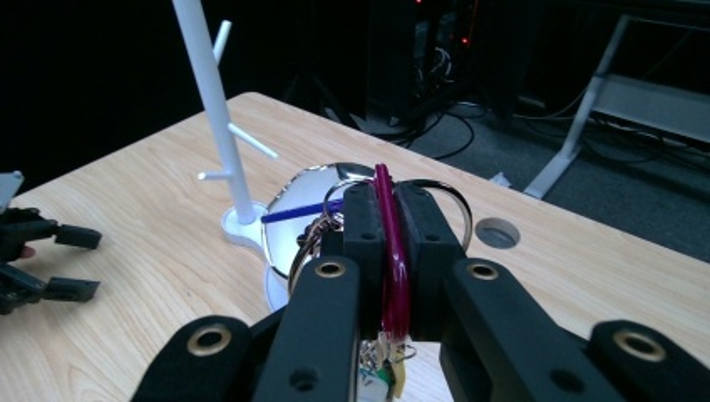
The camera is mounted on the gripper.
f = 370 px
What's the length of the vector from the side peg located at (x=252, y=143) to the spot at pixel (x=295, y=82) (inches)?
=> It comes to 51.2 inches.
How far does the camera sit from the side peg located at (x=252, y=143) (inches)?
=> Looks like 13.8 inches.
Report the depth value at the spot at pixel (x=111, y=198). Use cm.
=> I'd say 48.8 centimeters.
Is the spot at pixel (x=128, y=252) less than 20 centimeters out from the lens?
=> No.
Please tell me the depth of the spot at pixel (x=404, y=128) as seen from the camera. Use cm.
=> It's roughly 178.8 centimeters from the lens.
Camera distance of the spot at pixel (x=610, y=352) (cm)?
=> Somewhere near 5.5 centimeters.
